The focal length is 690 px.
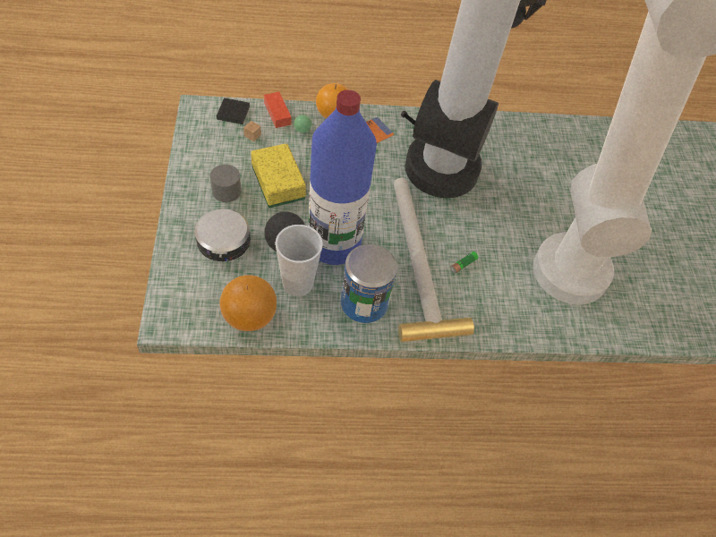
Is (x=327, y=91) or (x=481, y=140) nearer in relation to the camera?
(x=481, y=140)

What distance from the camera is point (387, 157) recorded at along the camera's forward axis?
1237mm

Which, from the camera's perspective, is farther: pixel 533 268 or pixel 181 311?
pixel 533 268

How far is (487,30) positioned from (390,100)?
151.6 cm

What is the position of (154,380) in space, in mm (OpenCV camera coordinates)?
(-527, 291, 1779)

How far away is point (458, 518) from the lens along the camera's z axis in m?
1.652

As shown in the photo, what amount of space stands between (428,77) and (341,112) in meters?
1.756

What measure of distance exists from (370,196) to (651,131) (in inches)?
19.47

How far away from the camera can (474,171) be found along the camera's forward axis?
1.189 metres

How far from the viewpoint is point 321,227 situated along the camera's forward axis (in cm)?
102.7

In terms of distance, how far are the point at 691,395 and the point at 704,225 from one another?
858 millimetres

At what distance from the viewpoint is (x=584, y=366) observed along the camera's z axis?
1913mm

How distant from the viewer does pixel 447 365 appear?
187.7cm

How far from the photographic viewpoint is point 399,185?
1.171 meters

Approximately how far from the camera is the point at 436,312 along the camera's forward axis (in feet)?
3.396

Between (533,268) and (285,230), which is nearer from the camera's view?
(285,230)

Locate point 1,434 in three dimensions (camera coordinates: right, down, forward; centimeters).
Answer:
(-86.6, 40.3, 166.8)
